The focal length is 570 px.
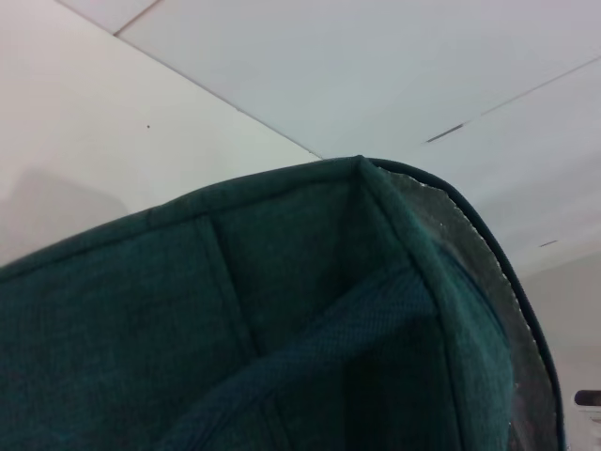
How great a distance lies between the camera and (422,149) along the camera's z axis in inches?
26.14

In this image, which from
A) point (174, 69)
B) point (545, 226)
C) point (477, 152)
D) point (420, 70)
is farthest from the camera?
point (545, 226)

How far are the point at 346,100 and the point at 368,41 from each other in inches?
3.05

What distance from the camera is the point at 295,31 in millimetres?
427

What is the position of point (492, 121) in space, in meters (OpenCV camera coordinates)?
(0.220, -0.119, 0.641)

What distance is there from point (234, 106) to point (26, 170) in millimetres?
240

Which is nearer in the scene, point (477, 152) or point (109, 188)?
point (109, 188)

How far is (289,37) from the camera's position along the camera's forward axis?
0.43 m

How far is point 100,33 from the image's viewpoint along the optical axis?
1.236 ft

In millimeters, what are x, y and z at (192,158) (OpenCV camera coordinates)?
(-75, -51, 417)

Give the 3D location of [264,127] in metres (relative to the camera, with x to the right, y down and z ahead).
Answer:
(-0.028, -0.095, 0.539)

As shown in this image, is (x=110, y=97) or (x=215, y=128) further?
(x=215, y=128)

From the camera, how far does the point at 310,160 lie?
0.60m

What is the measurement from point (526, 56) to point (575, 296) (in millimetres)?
1078

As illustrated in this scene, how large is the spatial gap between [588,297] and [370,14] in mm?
1244

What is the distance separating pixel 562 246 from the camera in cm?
127.4

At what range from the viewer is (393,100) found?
1.801ft

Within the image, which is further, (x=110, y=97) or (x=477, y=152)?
(x=477, y=152)

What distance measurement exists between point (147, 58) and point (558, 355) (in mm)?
1369

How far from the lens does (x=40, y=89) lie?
0.31 meters

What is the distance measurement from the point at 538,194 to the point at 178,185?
69.9 centimetres

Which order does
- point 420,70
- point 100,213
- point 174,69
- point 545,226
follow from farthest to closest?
point 545,226, point 420,70, point 174,69, point 100,213

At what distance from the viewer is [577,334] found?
4.708 feet
